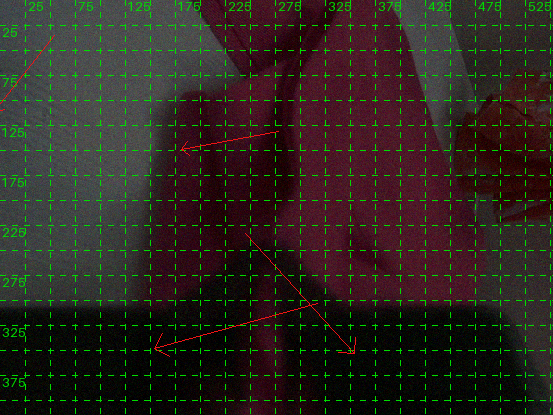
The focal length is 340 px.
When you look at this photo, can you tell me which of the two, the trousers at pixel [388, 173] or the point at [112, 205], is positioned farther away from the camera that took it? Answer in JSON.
{"value": "trousers at pixel [388, 173]"}
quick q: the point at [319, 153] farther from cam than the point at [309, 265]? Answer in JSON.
{"value": true}
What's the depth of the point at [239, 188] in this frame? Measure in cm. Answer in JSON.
{"value_cm": 16.9}
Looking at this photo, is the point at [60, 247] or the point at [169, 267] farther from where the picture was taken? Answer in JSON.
{"value": "point at [169, 267]"}
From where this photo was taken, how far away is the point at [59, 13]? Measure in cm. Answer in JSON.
{"value_cm": 13.4}
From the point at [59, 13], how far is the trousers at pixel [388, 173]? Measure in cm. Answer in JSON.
{"value_cm": 29.5}
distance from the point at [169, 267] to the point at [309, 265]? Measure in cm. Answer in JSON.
{"value_cm": 6.8}
